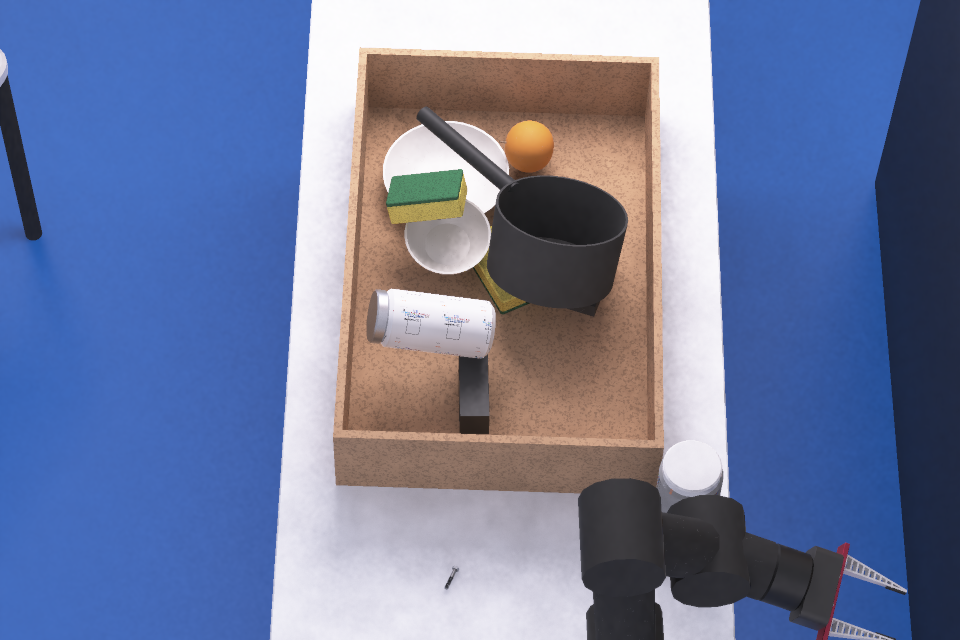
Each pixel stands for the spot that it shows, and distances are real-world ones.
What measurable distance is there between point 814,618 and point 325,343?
0.797 metres

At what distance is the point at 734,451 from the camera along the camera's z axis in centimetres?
408.5

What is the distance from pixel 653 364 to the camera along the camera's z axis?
125.77 inches

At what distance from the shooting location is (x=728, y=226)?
431.9 cm

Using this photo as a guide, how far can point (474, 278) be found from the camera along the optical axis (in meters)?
3.385

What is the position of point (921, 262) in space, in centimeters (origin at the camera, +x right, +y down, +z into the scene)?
(66.8, -8.7, 390.7)

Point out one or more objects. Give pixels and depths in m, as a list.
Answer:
- bowl [450,241]: 3.375 m
- jar [431,323]: 3.189 m

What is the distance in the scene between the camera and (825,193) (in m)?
4.359

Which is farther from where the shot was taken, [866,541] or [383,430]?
[866,541]

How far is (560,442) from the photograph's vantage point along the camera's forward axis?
122.78 inches

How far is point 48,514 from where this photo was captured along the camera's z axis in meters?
4.003

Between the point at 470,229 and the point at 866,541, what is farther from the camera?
the point at 866,541

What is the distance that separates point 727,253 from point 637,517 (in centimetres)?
164.1

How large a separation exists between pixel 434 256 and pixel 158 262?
1.010 metres

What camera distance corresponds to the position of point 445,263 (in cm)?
336.3

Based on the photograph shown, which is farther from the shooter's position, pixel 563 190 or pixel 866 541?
pixel 866 541

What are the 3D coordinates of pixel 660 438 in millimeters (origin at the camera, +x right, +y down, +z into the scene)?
(218, 143, 3124)

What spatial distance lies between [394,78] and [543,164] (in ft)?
0.780
